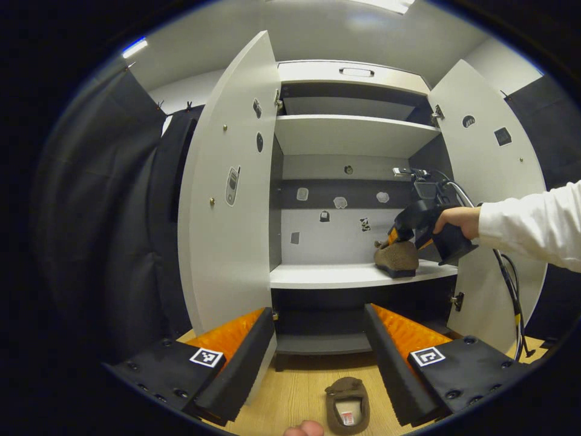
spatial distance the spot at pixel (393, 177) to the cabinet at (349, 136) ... 246 millimeters
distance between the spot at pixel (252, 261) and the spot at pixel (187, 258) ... 170 millimeters
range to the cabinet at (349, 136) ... 542 millimeters
